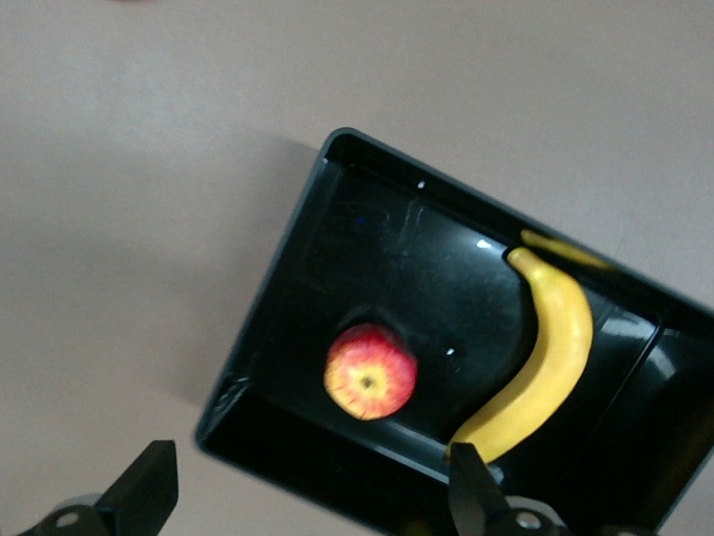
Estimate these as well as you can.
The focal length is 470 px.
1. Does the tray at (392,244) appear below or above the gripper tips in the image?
In the image, the tray at (392,244) is above the gripper tips.
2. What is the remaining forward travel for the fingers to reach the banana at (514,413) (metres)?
0.199 m or so.
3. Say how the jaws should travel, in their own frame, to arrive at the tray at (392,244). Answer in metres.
The gripper should go 0.052 m right, 0.082 m up and 0.233 m forward.
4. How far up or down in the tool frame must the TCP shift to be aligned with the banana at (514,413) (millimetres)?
Move the gripper 51 mm down.
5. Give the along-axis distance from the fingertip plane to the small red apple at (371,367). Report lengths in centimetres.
Roughly 17.6 cm ahead of the tips.
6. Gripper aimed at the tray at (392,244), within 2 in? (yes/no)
no
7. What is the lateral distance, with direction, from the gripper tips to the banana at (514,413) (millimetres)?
Just about 147 mm right.
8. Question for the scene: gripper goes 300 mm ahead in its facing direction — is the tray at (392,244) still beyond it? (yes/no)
no
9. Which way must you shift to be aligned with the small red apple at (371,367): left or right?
Should be right.
